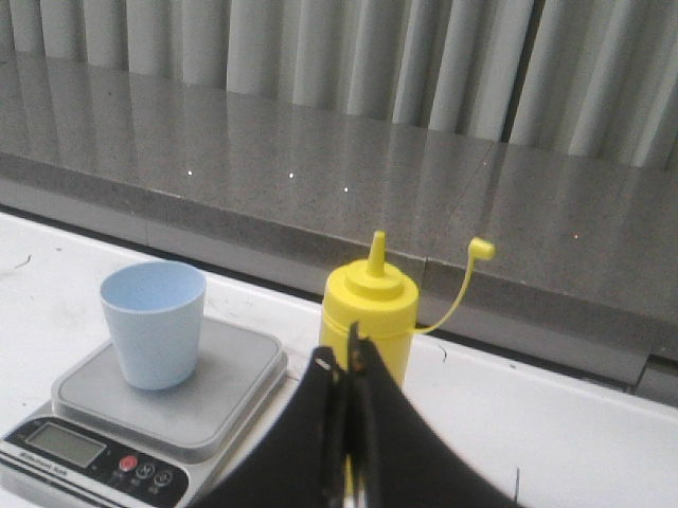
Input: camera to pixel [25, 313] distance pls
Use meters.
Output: about 0.55 m
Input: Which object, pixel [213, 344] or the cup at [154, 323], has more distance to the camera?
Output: pixel [213, 344]
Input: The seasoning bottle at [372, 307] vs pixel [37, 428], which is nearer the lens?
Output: the seasoning bottle at [372, 307]
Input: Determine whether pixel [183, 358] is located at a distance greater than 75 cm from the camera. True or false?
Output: false
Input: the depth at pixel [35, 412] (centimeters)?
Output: about 40 cm
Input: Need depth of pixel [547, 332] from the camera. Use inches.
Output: about 21 in
